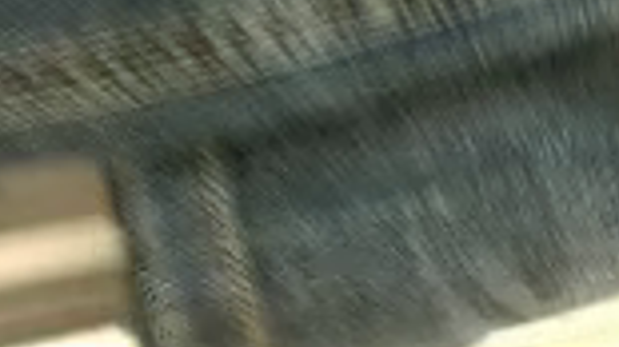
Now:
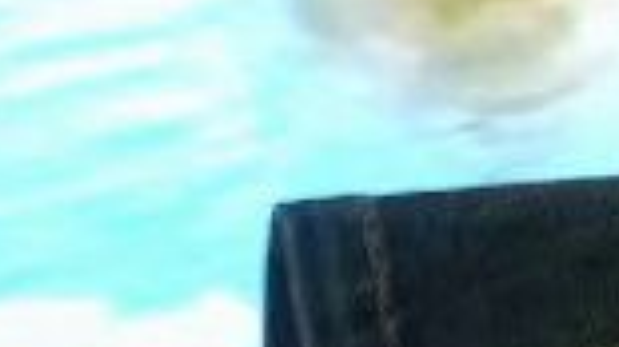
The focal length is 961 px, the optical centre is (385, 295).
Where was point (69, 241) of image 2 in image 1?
out of view
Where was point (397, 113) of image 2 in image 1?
out of view
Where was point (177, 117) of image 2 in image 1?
out of view
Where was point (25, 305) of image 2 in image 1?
out of view
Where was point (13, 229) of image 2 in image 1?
out of view
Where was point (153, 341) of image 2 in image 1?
out of view
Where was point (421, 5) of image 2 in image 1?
out of view
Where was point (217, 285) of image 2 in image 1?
out of view
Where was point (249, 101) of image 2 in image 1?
out of view
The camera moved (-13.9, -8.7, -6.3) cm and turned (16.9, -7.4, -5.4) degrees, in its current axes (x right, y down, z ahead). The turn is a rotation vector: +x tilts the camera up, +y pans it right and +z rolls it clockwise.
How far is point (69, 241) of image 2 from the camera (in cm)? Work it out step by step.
In image 1: out of view, so can't triangulate
Depth: about 22.4 cm
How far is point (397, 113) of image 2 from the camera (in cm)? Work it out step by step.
In image 1: out of view, so can't triangulate
Depth: about 22.4 cm
